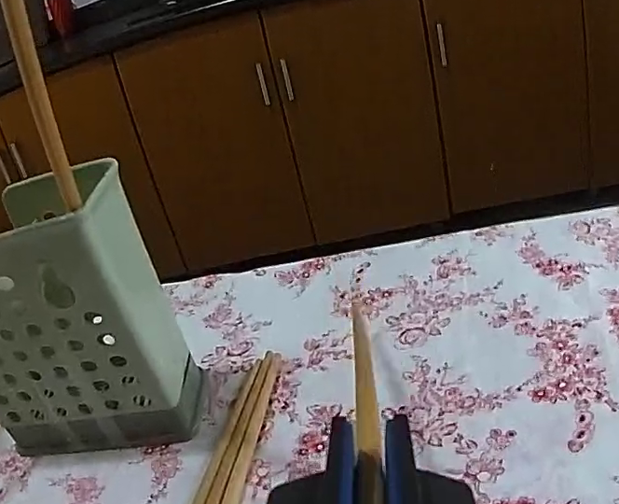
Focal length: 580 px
Out of pixel (527, 239) and pixel (219, 37), the one further from the camera is pixel (219, 37).
The estimated depth of pixel (7, 57) from the camera is 173cm.
Measured from the camera, pixel (574, 426) is 24cm away.
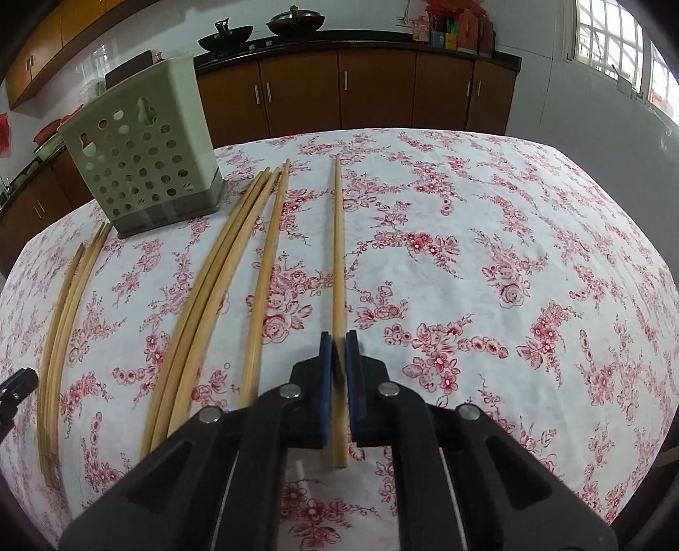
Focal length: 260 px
Out of pixel (186, 268) and pixel (348, 204), the one further from the camera is pixel (348, 204).
The estimated depth of pixel (307, 123) from the camera is 118cm.
Measured from the camera, pixel (149, 427) is 9cm away.
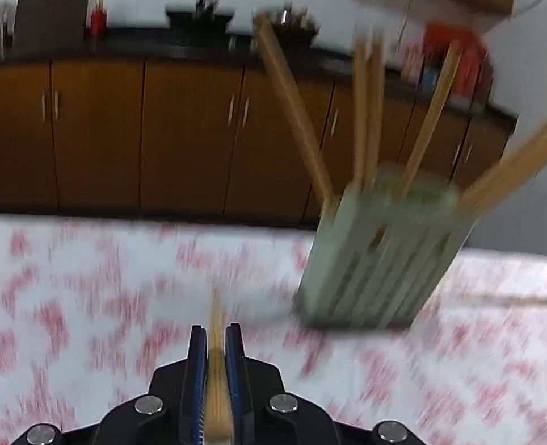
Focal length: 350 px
Out of pixel (239, 128) and pixel (462, 182), the one further from the camera is pixel (462, 182).
The estimated depth of pixel (486, 80) from the camera is 169cm.
Measured from the camera, pixel (92, 331) is 25cm away.
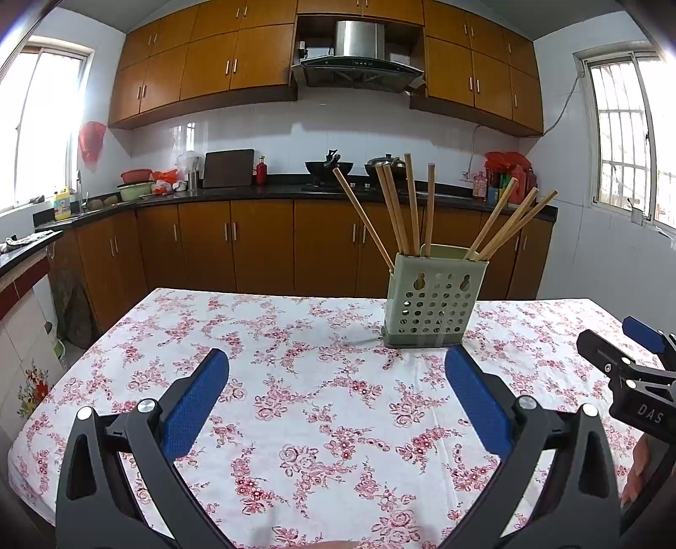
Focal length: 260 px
Out of pixel (271, 311) and pixel (459, 213), the one further from the camera is pixel (459, 213).
The estimated depth of pixel (297, 352) from the camera is 35cm.
Measured from the camera, pixel (325, 180) is 159cm away.
